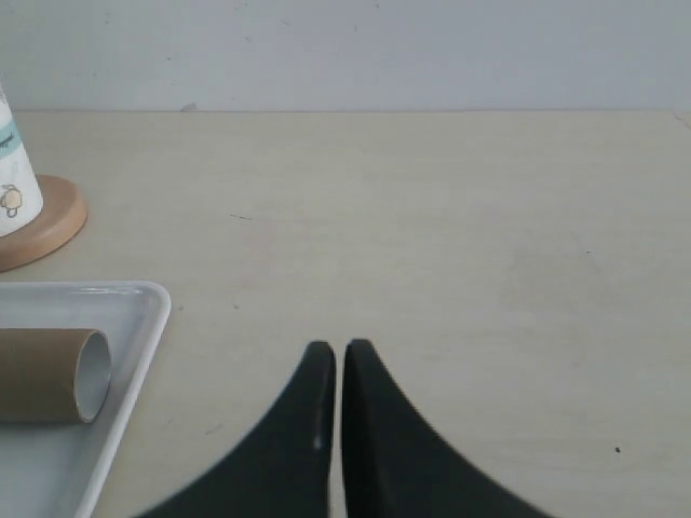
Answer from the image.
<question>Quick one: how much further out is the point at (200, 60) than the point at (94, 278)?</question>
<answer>Roughly 22.2 centimeters.</answer>
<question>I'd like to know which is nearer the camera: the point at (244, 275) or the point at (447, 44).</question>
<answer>It's the point at (244, 275).</answer>
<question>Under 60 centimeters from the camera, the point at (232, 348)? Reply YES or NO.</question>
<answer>YES</answer>
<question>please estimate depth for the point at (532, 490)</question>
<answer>Roughly 27.4 centimeters.</answer>
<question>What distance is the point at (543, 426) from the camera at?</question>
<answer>Looks like 30.4 centimeters.</answer>
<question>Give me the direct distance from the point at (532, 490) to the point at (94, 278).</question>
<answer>It comes to 33.9 centimeters.</answer>
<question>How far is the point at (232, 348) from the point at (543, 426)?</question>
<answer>That's roughly 19.7 centimeters.</answer>
